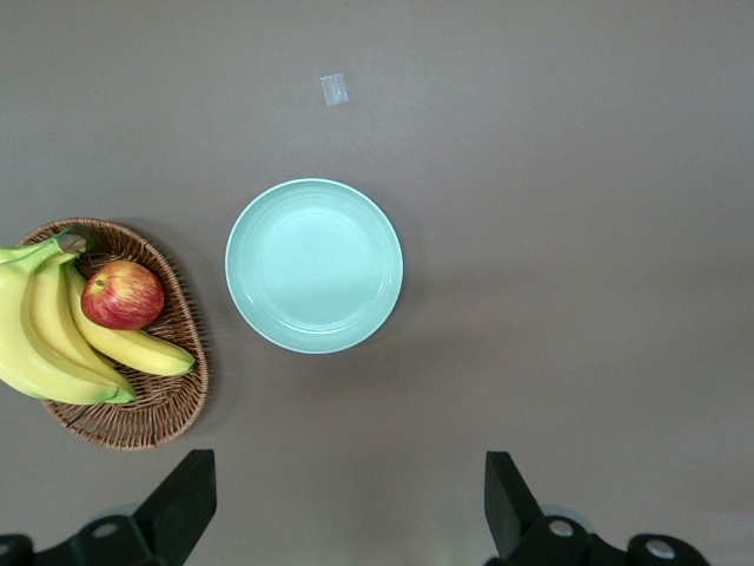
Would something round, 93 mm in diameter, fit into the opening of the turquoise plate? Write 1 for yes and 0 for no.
1
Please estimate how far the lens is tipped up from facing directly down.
about 12°
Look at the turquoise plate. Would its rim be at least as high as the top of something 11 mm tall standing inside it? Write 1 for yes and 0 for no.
1
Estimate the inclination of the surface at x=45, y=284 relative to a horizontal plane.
about 50°
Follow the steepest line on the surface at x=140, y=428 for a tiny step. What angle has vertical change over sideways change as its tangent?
about 28°
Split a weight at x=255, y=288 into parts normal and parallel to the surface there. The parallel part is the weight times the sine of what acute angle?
about 27°
